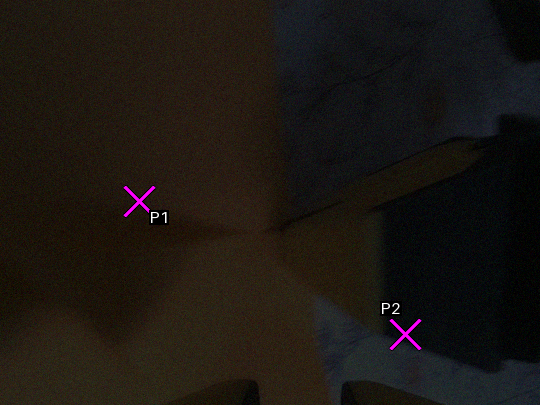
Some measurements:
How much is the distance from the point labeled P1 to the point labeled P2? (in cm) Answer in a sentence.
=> It's about 7.9 cm.
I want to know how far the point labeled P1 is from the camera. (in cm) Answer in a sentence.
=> I'd estimate 12.8 cm.
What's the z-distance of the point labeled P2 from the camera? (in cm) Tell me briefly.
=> Roughly 12.6 cm.
